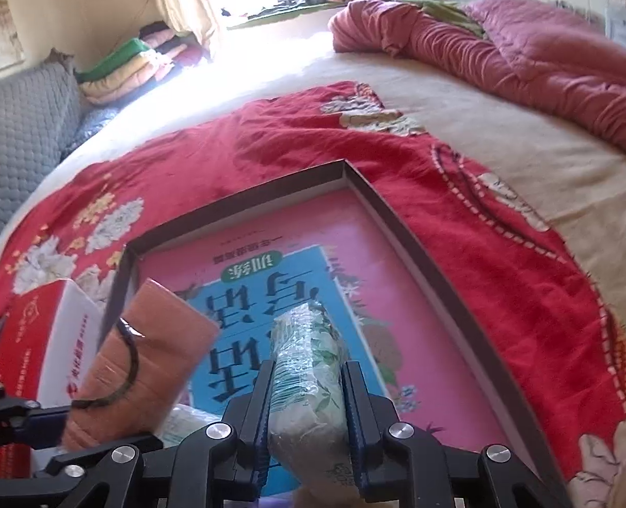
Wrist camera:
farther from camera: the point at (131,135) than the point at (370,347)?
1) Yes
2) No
1

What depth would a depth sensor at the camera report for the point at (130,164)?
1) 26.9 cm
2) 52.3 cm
2

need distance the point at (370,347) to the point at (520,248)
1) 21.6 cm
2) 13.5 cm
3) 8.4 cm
2

